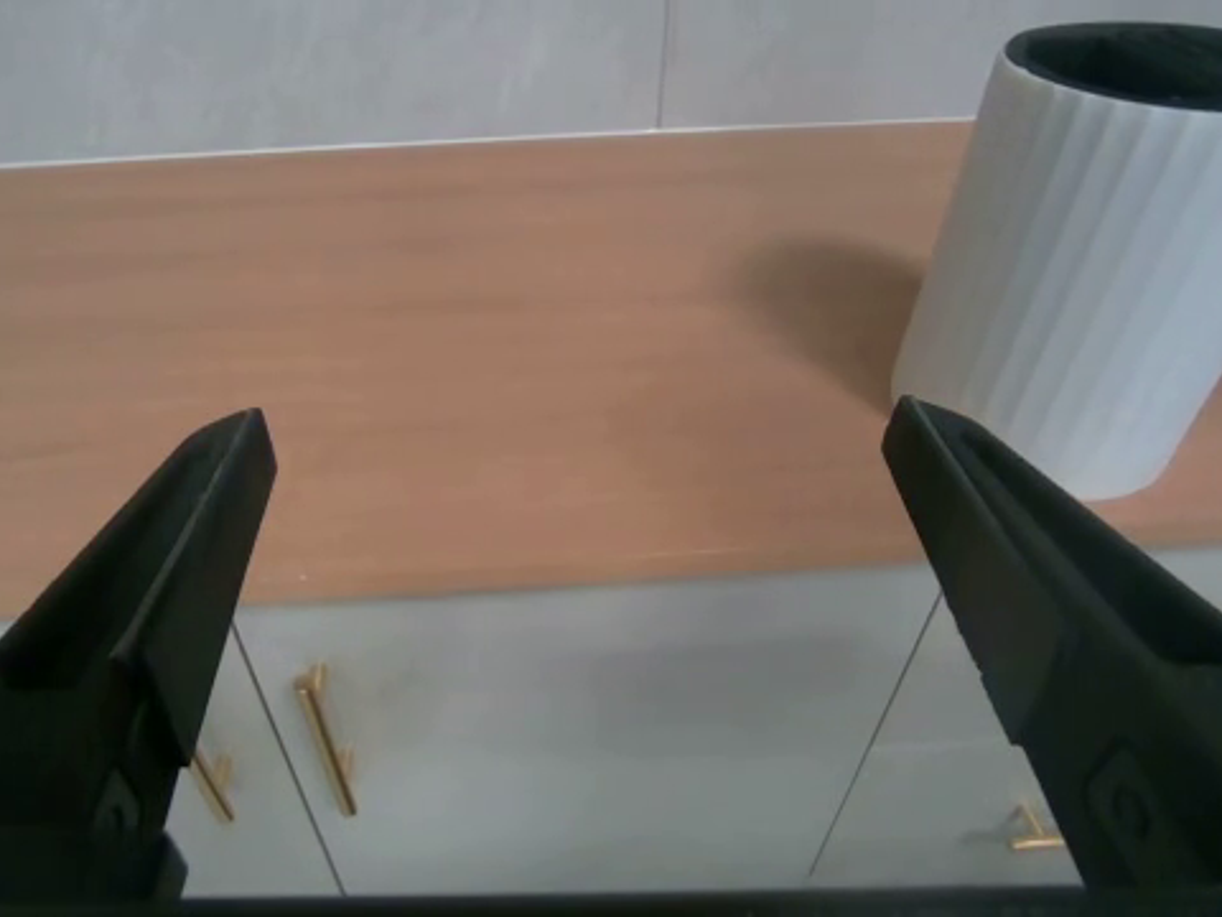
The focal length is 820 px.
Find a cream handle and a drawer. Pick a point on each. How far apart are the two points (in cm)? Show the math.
Cream handle: pixel (311, 683), depth ≈ 44.3 cm
Drawer: pixel (607, 737), depth ≈ 53.2 cm
Offset across the image ≈ 17.9 cm
Depth offset = 53.2 − 44.3 = 8.9 cm
Straight-line distance = √(offset across the image² + depth offset²) = √(17.9² + 8.9²) = 20.0 cm
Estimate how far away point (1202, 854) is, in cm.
6.7
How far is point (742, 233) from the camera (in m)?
0.68
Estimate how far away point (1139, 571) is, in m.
0.09
